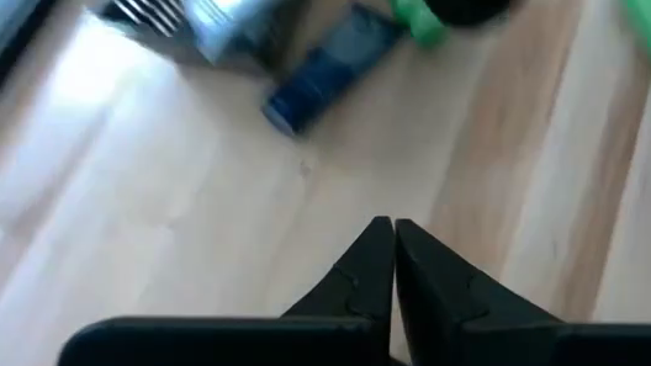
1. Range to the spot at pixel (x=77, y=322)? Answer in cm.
~24.6cm
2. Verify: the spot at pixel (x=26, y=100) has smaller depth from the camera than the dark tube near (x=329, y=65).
No
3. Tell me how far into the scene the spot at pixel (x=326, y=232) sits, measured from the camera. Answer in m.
~0.228m
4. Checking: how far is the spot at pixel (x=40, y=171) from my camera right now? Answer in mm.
~287mm
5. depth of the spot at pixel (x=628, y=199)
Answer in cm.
~19.5cm
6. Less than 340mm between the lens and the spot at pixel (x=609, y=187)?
Yes
